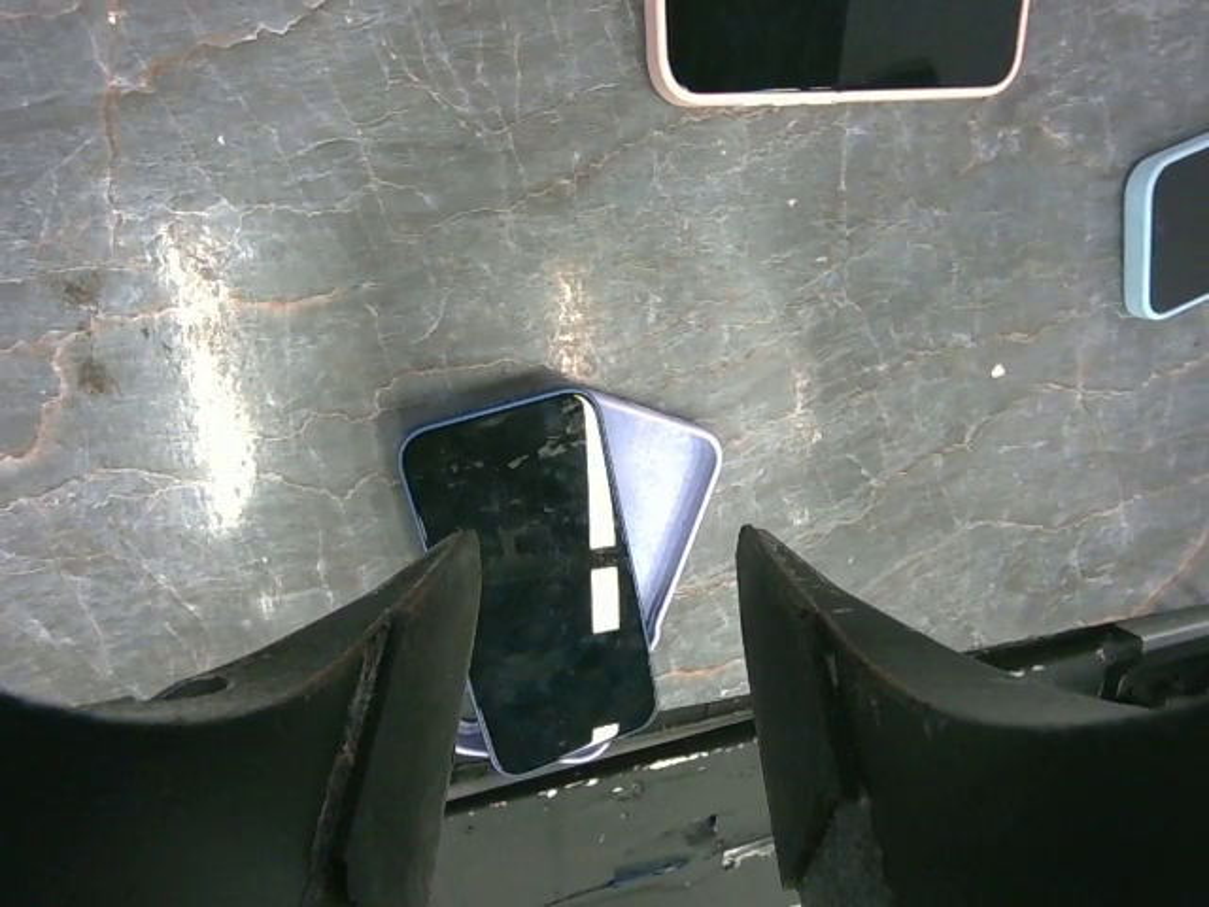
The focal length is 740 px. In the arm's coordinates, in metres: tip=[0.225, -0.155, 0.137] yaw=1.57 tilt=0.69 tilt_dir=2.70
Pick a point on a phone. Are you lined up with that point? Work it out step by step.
Phone: at (518, 473)
Going straight down, the gripper lands at: (502, 431)
Error right in the image ~ 0.005 m
Error up in the image ~ -0.015 m
Image right, in the arm's axes = (cos(yaw), sin(yaw)) = (cos(1.57), sin(1.57)) = (0.001, 1.000)
Image up, in the arm's axes = (-sin(yaw), cos(yaw)) = (-1.000, 0.001)
Move = error right * image right + error up * image up = 0.005 * (0.001, 1.000) + (-0.015) * (-1.000, 0.001) = (0.015, 0.005) m
New position = tip + move = (0.225, -0.155) + (0.015, 0.005) = (0.240, -0.150) m
Distance to move = sqrt(0.015**2 + 0.005**2) = 0.016 m
Lined up (within 0.02 m)? 0.016 < 0.02, so yes
